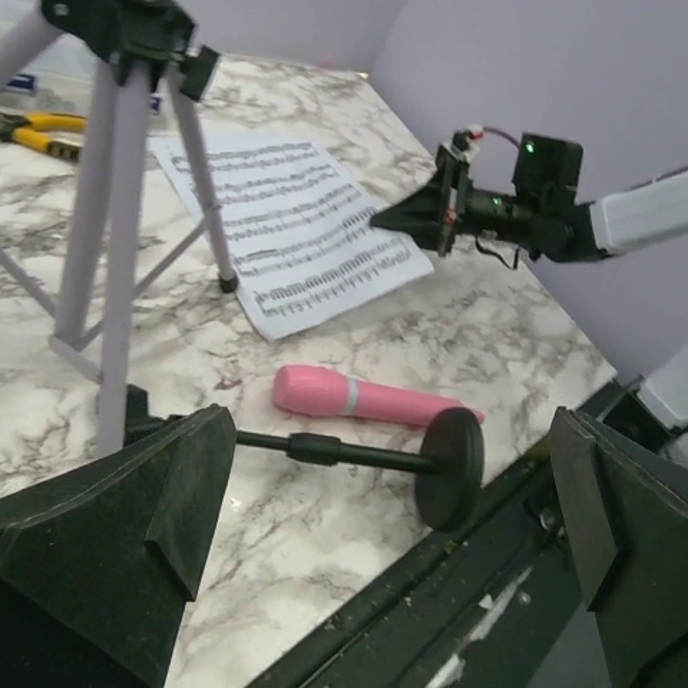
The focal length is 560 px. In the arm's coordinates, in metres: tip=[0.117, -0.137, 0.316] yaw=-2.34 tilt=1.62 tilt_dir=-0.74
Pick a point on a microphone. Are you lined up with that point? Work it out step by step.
Microphone: at (311, 390)
Spot straight below the gripper: (153, 679)
Error right in the image ≈ 0.057 m
Error up in the image ≈ 0.225 m
Image right, in the arm's axes = (cos(yaw), sin(yaw)) = (cos(-2.34), sin(-2.34)) = (-0.696, -0.718)
Image up, in the arm's axes = (-sin(yaw), cos(yaw)) = (0.718, -0.696)
Move = error right · image right + error up · image up = 0.057 · (-0.696, -0.718) + 0.225 · (0.718, -0.696) = (0.122, -0.198) m
Target = tip + move = (0.117, -0.137) + (0.122, -0.198) = (0.239, -0.335) m
Distance to move = √(0.122² + (-0.198)²) = 0.233 m
Lined up (within 0.02 m)? 0.233 ≥ 0.02, so no
